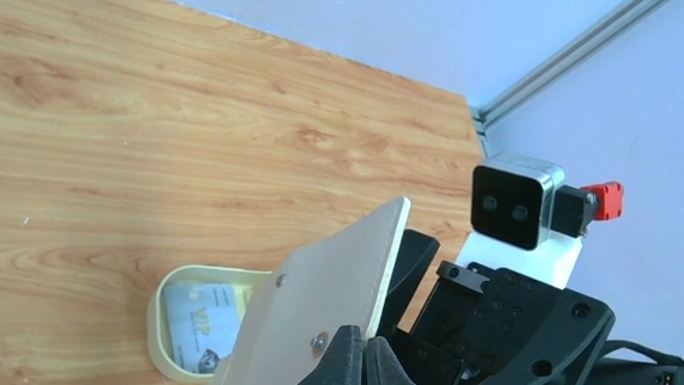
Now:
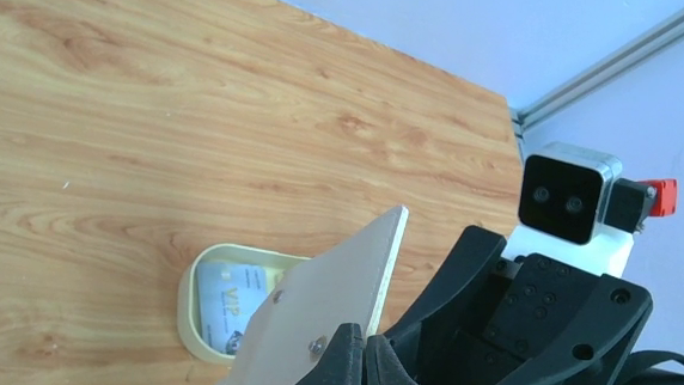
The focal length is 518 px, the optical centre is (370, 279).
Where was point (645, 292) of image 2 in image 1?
moved
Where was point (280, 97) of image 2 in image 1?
[237, 116]
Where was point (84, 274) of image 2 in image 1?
[51, 306]
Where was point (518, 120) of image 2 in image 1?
[479, 117]
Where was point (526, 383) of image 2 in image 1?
moved
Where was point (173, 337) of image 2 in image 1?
[145, 361]
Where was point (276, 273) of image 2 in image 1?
[245, 289]
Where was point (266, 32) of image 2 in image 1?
[218, 53]
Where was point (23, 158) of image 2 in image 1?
out of view
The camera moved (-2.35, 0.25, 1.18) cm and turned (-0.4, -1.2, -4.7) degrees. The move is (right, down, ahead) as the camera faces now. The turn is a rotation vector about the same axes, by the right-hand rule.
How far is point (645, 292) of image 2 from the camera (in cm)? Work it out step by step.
Same point in image 1: it moved, so can't triangulate
Depth ≈ 21.1 cm
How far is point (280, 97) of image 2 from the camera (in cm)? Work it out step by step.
Same point in image 1: (237, 116)
Lens distortion: small
With the camera's turn undone = (237, 116) rotated by (0.4, 1.2, 4.7) degrees = (262, 103)
Parallax in x = 262 - 280 = -18 px
Pixels from centre = 262 - 370 = -108 px
Depth = (focal length × move right - pixels from centre × move ahead) / parallax = (518 × (-2.35) - (-108) × 1.18) / (-18) = (-1217.3 - (-127.44)) / (-18) = -1089.86 / (-18) = 60.5 cm
